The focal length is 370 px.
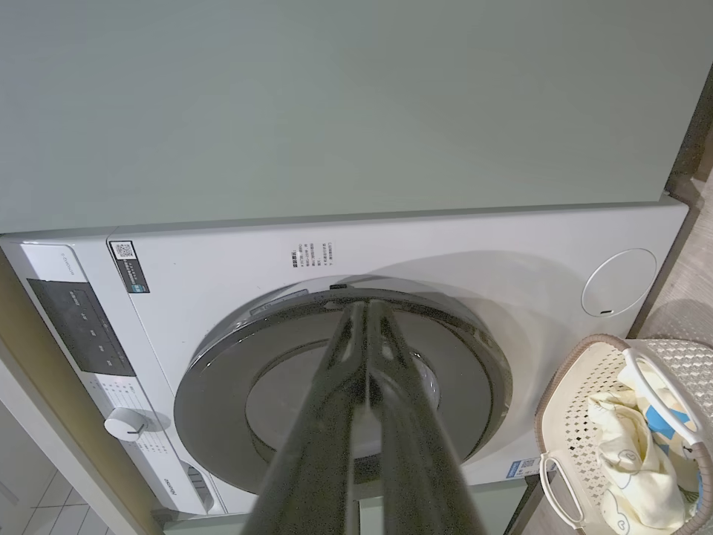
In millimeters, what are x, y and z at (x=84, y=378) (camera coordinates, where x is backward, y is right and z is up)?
(-481, -360, -147)

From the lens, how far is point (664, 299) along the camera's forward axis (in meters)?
0.512

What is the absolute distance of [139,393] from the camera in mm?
502

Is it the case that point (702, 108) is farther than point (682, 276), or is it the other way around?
point (682, 276)

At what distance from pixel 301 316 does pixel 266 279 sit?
62 millimetres

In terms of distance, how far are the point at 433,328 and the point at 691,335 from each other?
0.372 m

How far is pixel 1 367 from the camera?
40.6 centimetres

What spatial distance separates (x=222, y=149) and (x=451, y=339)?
13.31 inches

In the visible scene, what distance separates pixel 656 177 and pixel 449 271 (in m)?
0.271

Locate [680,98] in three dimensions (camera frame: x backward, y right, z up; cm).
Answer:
(-36.8, 35.2, 18.4)

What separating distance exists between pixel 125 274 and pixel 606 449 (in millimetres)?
590

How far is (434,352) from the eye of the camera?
1.562 ft

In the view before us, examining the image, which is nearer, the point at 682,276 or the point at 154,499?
the point at 682,276

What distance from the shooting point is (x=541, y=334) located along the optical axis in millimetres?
522

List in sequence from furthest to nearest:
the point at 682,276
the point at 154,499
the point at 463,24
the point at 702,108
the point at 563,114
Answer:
the point at 154,499 → the point at 682,276 → the point at 702,108 → the point at 563,114 → the point at 463,24

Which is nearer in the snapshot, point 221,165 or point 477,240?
point 221,165

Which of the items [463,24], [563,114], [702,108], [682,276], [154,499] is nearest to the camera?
[463,24]

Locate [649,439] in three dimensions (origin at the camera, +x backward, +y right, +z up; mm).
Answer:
(-402, 343, -202)

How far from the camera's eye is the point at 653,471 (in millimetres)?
363

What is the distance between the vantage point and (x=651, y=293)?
0.530 metres

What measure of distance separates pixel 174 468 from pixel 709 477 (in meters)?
0.703

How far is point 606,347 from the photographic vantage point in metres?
0.479

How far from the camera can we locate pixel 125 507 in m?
0.599
